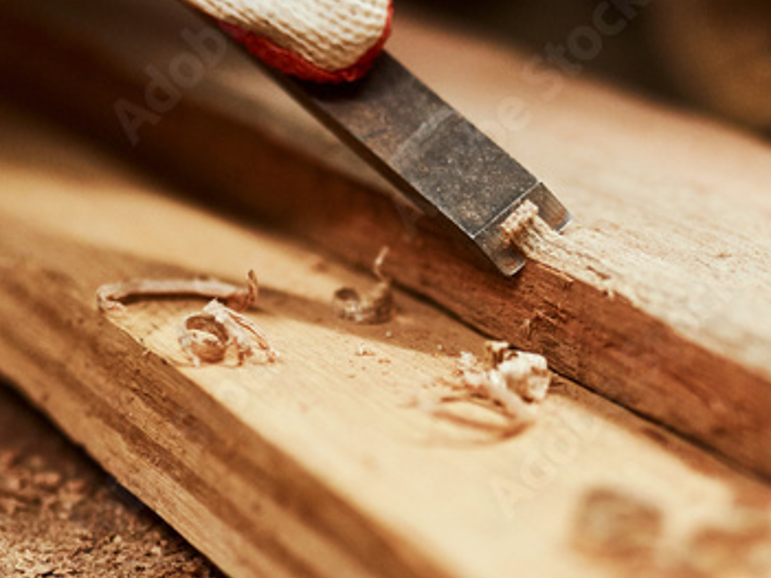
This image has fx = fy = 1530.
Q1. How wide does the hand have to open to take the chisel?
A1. I'd estimate 0.7 inches.

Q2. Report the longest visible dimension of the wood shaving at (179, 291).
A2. I'd say 1.1 inches.

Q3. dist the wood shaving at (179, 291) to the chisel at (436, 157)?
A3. Best guess: 2.0 inches.

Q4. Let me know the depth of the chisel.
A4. Approximately 10.5 inches.

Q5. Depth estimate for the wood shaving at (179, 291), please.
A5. I'd say 10.7 inches.

